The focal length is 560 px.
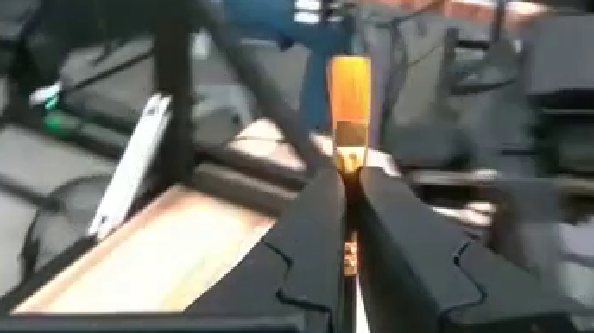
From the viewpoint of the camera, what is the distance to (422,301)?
0.070 meters

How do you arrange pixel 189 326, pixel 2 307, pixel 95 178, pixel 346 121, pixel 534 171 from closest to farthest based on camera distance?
pixel 189 326 < pixel 346 121 < pixel 534 171 < pixel 2 307 < pixel 95 178

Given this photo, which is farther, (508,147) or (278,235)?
(508,147)

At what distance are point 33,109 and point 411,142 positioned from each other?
562 mm

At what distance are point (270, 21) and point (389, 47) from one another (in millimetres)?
425

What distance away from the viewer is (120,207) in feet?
1.893

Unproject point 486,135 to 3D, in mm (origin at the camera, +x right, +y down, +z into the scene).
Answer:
(93, -16, 274)

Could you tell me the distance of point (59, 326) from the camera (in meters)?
0.035

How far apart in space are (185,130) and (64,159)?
0.198 metres

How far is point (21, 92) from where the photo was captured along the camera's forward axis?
68.0 cm

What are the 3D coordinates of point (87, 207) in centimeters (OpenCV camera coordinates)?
(-22.5, 4.3, 61.3)

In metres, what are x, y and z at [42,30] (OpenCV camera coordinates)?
(-0.312, -0.168, 0.676)

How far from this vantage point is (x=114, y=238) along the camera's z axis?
571 millimetres

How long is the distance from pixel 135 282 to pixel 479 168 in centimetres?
35.7

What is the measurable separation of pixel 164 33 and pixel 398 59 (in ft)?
4.146

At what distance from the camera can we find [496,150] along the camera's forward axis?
0.268 m

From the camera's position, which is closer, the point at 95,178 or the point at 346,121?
the point at 346,121

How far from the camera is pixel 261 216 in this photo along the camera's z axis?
61.4 centimetres

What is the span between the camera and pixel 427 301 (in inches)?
2.63

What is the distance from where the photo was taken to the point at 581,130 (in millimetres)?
245

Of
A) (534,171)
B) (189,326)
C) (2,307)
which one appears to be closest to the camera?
(189,326)

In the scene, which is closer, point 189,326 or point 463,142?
point 189,326

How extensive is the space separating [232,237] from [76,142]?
0.268 meters
